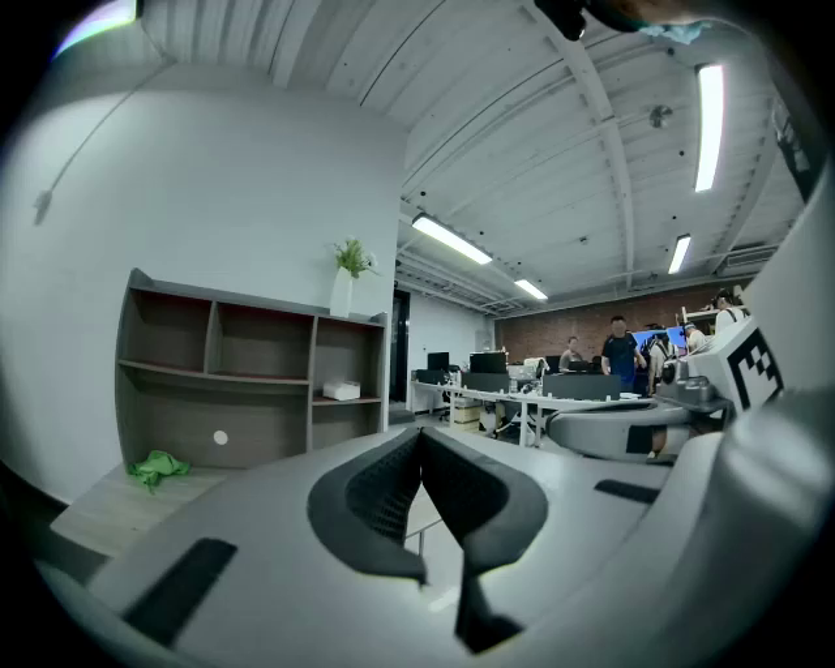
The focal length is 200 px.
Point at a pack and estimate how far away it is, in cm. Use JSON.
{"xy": [343, 390], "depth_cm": 61.4}
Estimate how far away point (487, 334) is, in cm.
521.2
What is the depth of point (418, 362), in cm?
407.3
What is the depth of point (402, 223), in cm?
229.6
